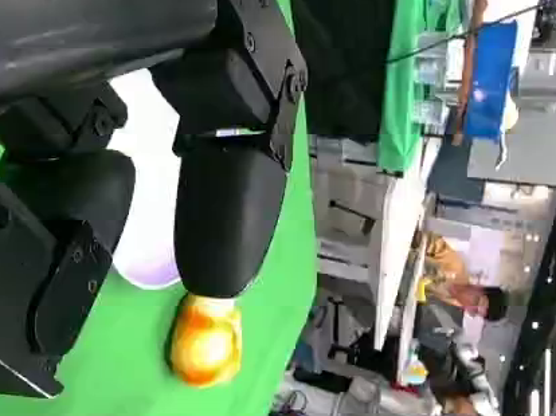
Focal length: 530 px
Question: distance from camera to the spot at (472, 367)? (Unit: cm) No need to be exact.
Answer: About 242 cm from the camera.

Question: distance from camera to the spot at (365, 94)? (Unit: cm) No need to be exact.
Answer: About 108 cm from the camera.

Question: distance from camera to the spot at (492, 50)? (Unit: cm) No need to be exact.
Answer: About 104 cm from the camera.

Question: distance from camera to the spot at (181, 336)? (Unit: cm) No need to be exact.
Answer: About 46 cm from the camera.

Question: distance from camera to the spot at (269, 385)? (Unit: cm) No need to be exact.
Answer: About 77 cm from the camera.

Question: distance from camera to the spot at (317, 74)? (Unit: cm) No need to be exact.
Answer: About 108 cm from the camera.

